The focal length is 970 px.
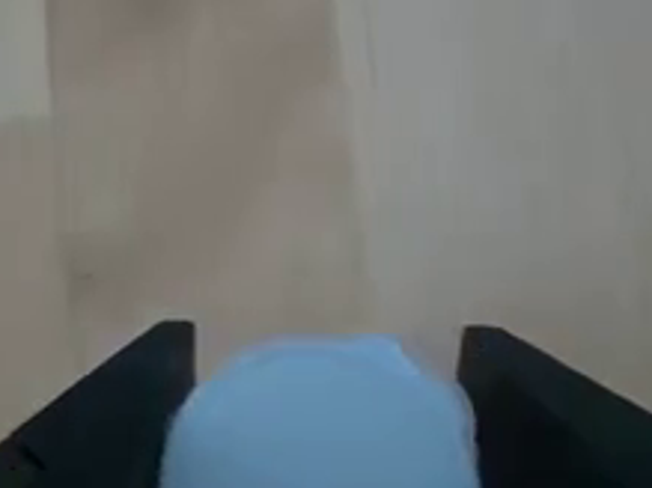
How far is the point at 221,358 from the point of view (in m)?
0.146

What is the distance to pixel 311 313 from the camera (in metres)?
0.144

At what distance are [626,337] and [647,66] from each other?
3.8 cm

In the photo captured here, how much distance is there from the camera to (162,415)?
0.083 metres

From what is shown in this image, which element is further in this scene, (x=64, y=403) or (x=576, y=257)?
(x=576, y=257)

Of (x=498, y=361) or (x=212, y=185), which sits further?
(x=212, y=185)

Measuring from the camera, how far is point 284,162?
14.7 cm

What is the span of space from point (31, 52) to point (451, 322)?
0.081 metres

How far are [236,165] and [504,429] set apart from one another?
0.231 feet

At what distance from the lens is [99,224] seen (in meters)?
0.152

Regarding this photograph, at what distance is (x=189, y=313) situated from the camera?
148mm

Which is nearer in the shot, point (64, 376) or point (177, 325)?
point (177, 325)

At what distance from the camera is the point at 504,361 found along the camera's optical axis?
0.096 metres

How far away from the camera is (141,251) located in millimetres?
150

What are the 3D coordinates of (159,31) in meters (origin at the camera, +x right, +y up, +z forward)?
(-0.027, 0.034, 0.153)

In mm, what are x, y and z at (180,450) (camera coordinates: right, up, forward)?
(-13, -18, 84)
